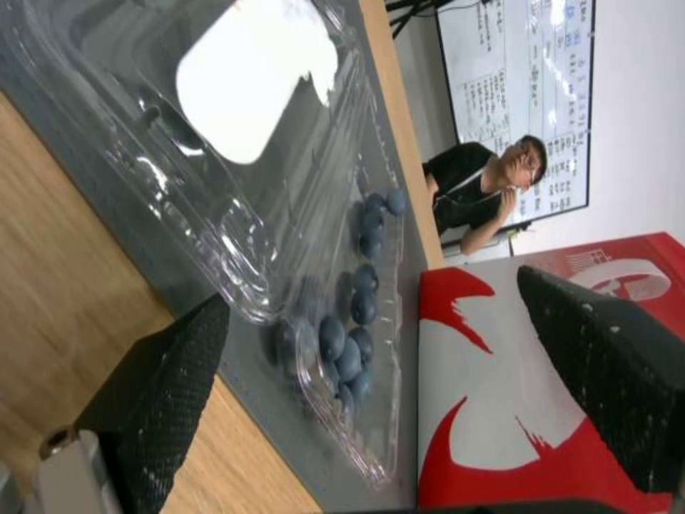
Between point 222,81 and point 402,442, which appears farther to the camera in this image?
point 402,442

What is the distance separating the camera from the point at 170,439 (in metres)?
0.081

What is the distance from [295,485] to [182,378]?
93 mm

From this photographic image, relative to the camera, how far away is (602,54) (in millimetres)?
2343

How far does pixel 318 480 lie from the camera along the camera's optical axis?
0.579ft

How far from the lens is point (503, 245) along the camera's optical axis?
3.197m

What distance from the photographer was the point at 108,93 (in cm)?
10.2

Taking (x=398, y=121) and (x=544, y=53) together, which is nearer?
(x=398, y=121)

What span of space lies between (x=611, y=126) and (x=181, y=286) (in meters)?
3.276

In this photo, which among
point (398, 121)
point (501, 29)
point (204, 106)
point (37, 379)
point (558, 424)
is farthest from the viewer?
point (501, 29)

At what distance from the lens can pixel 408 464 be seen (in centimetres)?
32.2

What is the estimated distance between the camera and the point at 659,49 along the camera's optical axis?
2.288 m

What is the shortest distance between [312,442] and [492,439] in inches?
8.70

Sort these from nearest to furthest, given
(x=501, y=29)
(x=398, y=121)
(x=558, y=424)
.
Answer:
(x=558, y=424)
(x=398, y=121)
(x=501, y=29)

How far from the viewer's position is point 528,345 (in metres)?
0.356

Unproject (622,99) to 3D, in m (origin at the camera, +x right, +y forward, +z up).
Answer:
(1.999, 2.459, 0.863)

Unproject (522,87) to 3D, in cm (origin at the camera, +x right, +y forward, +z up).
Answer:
(128.5, 246.2, 92.7)

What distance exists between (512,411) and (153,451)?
334 millimetres

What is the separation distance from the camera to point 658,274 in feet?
1.089

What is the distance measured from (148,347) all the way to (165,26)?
0.091 metres

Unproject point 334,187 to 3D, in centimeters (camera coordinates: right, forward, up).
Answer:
(-0.6, 24.9, 3.9)

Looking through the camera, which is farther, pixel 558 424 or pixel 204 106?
pixel 558 424

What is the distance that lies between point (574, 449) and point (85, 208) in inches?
13.95
